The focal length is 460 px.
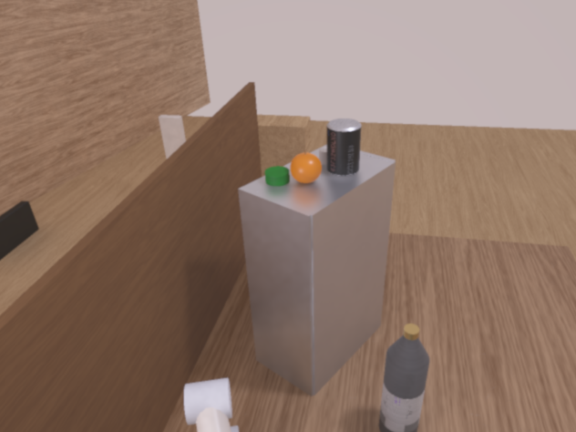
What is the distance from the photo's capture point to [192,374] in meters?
1.223

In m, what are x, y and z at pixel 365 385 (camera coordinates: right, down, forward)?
(0.199, 0.434, 1.165)

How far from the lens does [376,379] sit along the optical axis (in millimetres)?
1180

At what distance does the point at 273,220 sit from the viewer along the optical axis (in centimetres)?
95.8

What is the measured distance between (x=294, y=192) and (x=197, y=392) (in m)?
0.436

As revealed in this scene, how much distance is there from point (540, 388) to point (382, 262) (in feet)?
1.639

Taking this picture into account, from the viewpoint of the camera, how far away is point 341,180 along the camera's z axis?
1.010 metres

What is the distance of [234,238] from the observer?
1.513 m

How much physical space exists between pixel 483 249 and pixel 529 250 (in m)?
0.160

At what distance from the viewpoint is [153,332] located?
3.280ft

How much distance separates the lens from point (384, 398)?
99.1 centimetres

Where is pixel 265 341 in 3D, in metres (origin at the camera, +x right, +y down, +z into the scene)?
(-0.057, 0.322, 1.181)

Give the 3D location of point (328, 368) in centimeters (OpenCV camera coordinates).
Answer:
(10.3, 38.7, 116.0)

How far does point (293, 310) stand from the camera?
104.4 centimetres

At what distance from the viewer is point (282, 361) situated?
1165 millimetres

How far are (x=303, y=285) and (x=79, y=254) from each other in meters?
0.444

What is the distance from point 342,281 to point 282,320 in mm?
168
